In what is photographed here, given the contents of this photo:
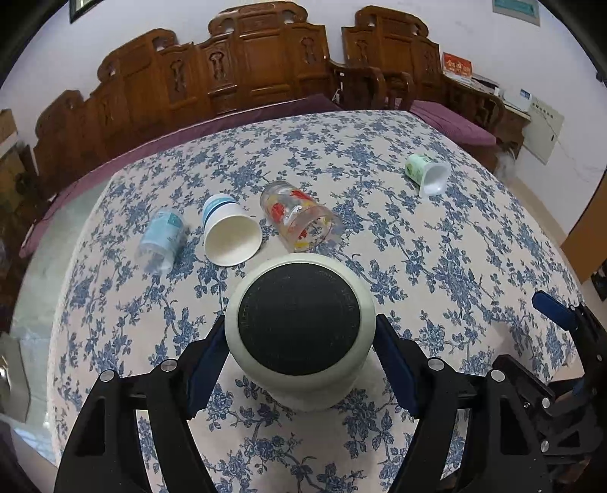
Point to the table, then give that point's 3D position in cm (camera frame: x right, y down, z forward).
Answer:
[474, 266], at (23.7, 1.1, 25.9)

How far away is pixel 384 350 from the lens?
0.10 m

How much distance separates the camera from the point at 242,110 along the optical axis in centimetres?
101.6

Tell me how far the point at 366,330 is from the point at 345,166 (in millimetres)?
375

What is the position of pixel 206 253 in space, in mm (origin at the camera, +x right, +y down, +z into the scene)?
(-111, -5, 253)

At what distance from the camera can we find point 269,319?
3.85 inches

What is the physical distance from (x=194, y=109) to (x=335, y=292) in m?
1.32

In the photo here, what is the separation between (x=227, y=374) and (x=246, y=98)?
126.1 cm

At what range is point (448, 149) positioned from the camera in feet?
1.51

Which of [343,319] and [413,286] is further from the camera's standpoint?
[413,286]

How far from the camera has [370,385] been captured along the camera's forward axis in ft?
0.63

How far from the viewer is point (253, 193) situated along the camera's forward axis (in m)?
0.37

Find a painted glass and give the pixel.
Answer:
(300, 222)

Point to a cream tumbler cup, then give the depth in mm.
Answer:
(300, 364), 86 mm

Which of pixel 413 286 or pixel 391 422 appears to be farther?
pixel 413 286

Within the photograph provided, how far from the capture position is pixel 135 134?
928mm

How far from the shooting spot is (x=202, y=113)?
98.4cm

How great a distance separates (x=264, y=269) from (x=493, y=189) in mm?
524

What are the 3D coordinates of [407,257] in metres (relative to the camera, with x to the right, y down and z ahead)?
(0.132, -0.001, 0.276)
